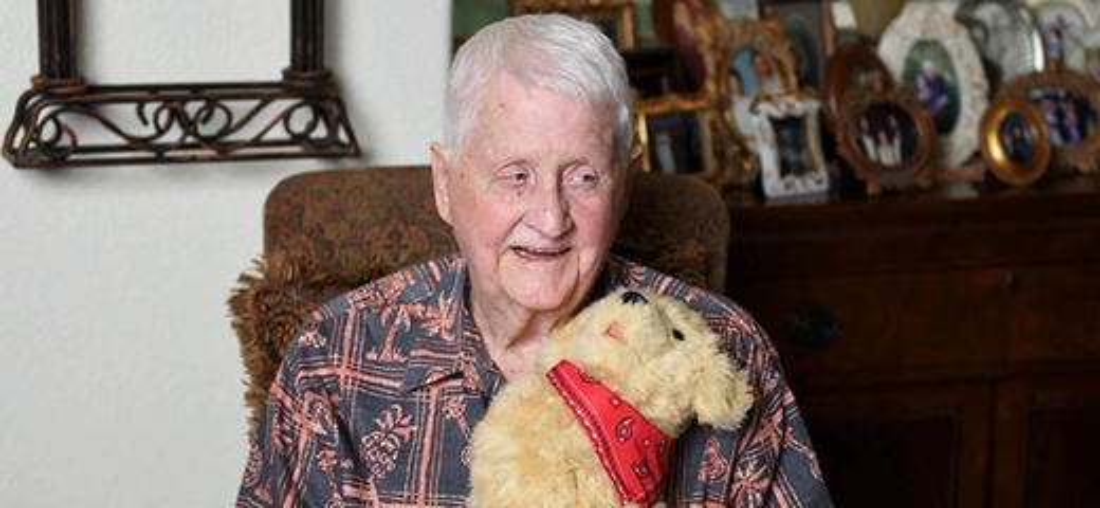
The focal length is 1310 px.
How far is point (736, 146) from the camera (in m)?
2.547
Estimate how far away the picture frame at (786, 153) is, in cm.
250.4
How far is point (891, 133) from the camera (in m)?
2.578
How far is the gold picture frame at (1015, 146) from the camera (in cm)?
264.8
